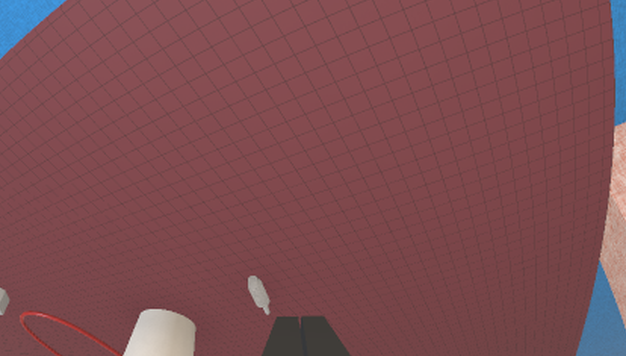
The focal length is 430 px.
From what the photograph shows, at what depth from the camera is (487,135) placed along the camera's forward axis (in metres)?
0.21

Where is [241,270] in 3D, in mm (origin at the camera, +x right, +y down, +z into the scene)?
(-51, 66, 300)

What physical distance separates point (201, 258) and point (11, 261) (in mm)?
192

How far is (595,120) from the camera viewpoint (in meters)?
0.21

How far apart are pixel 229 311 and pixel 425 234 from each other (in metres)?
0.18

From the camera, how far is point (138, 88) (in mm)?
194

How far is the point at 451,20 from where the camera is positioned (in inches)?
6.75

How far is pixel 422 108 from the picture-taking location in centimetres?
20.4

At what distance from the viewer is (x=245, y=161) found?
0.747 ft

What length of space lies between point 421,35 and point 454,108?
0.144 ft

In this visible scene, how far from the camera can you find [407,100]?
20.1 centimetres

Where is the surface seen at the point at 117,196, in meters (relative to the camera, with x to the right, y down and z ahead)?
(-0.122, 0.012, 0.248)

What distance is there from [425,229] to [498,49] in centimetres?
12.6

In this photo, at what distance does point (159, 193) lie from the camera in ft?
0.81

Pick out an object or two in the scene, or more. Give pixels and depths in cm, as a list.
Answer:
- plug (259, 293): 30.2 cm
